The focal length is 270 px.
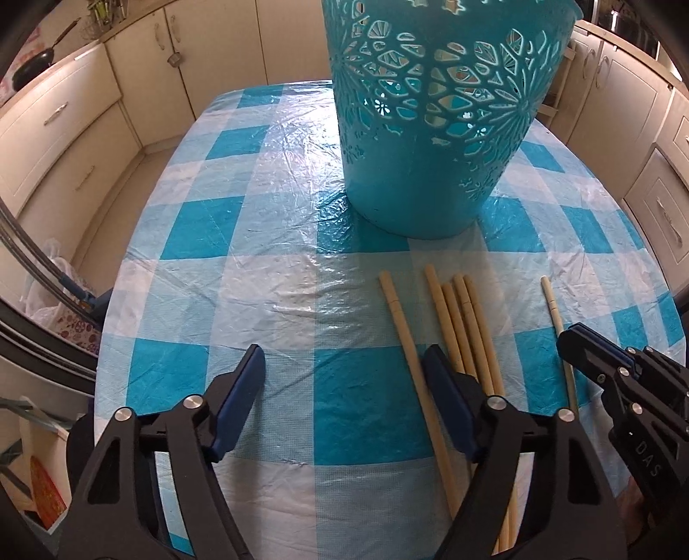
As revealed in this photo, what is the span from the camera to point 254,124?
236mm

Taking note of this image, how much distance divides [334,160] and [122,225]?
106.7 cm

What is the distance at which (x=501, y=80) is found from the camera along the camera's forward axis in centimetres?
6.1

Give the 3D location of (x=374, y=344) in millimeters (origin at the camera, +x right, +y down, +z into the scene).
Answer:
(16, 31, 126)

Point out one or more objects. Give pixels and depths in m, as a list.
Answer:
- teal plastic basket (435,129): 0.089 m
- blue-and-white checked tablecloth (276,259): 0.152 m

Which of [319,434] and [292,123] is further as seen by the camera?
[292,123]

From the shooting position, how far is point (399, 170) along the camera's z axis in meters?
0.12

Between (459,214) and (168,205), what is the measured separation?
8.53 inches

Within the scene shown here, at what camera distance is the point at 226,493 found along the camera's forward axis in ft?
0.28

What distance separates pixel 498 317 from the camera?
0.13m

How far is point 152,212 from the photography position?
176 millimetres

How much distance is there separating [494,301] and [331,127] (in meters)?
0.21

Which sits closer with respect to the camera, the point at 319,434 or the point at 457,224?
the point at 319,434

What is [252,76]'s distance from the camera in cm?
77.1

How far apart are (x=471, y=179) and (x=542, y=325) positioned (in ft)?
0.32

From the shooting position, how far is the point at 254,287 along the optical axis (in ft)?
0.47

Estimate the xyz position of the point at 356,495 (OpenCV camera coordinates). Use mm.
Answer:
(6, 94, 88)

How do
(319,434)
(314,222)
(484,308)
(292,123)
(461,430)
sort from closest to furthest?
1. (461,430)
2. (319,434)
3. (484,308)
4. (314,222)
5. (292,123)
